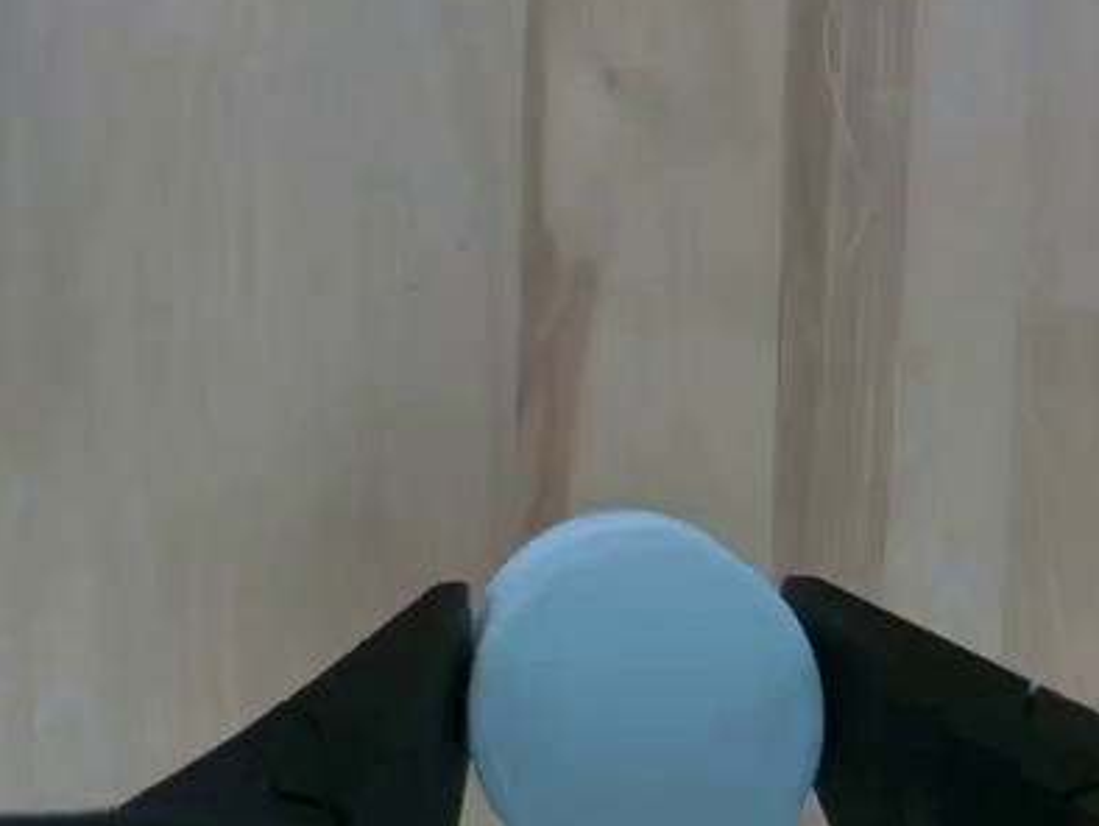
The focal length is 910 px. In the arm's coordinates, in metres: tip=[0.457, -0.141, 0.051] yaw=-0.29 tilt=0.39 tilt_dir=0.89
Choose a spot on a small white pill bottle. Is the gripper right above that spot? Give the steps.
Small white pill bottle: at (645, 699)
Spot straight below the gripper: (620, 607)
Error right in the image ≈ -0.003 m
Error up in the image ≈ -0.004 m
Image right, in the arm's axes = (cos(yaw), sin(yaw)) = (cos(-0.29), sin(-0.29)) = (0.958, -0.286)
Image up, in the arm's axes = (-sin(yaw), cos(yaw)) = (0.286, 0.958)
Move = error right * image right + error up * image up = -0.003 * (0.958, -0.286) + (-0.004) * (0.286, 0.958) = (-0.004, -0.003) m
Target = tip + move = (0.457, -0.141) + (-0.004, -0.003) = (0.453, -0.144) m
Length of the move = sqrt((-0.004)^2 + (-0.003)^2) = 0.005 m
Lined up (within 0.02 m)? 0.005 < 0.02, so yes
